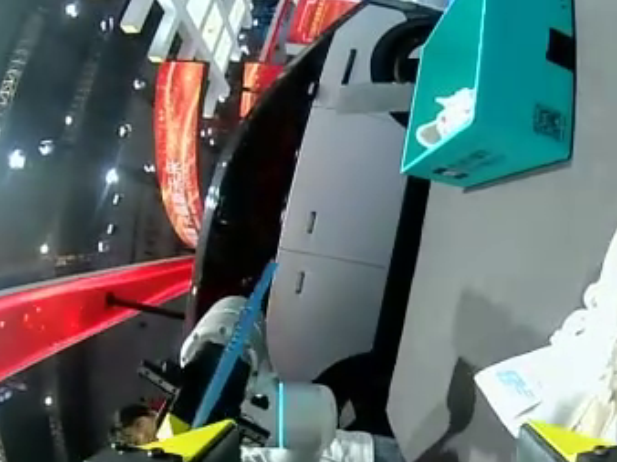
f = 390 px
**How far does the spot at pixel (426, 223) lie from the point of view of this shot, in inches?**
Approx. 39.1 in

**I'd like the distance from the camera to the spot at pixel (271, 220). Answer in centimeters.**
Approx. 273.0 cm

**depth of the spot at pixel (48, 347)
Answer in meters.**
Approx. 4.737 m

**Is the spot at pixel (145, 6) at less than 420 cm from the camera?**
No

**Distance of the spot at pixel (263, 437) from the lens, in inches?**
Approx. 12.6 in

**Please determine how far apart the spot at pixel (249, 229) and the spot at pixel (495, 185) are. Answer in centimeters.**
Approx. 226.6 cm

